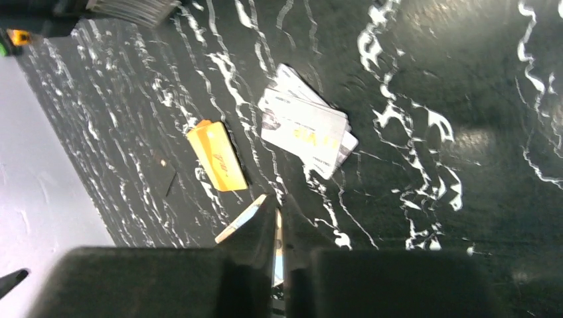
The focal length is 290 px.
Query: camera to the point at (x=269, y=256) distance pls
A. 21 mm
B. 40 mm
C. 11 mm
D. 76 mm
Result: D.
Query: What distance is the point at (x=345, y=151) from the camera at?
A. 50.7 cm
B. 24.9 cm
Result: B.
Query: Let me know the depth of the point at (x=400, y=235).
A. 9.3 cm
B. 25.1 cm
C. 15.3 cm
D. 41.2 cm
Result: B.
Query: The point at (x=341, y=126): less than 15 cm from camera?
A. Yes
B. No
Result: B.
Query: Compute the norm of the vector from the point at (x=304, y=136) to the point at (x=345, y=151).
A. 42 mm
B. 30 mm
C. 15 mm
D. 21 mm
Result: A.
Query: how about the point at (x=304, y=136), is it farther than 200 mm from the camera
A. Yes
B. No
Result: A.
